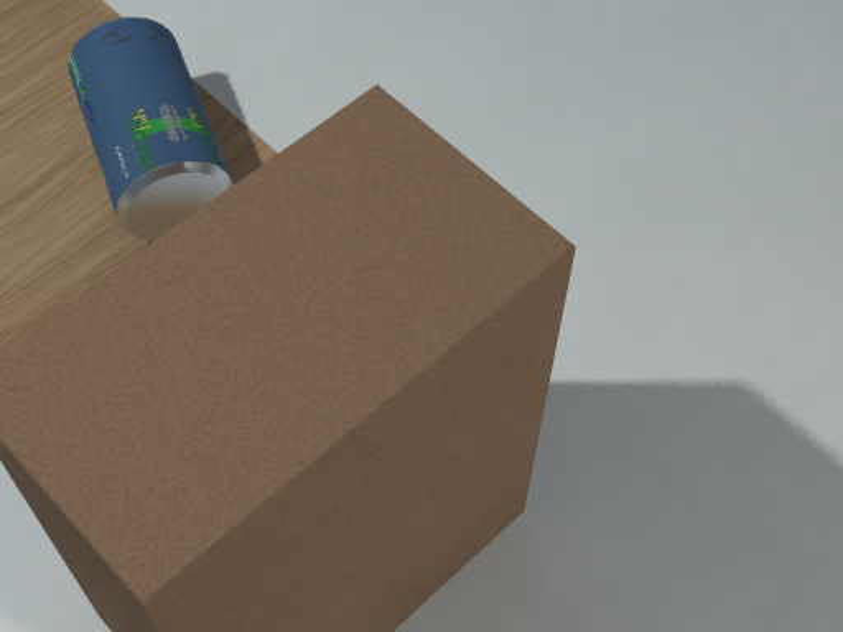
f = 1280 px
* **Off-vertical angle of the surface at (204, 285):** 90°
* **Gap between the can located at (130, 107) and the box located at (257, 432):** 134 mm
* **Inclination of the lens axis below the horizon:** 58°
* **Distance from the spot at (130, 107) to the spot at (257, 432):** 347 mm
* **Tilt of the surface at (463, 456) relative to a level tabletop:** 90°
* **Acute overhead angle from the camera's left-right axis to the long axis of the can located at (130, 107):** 69°
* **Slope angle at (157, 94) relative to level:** 16°
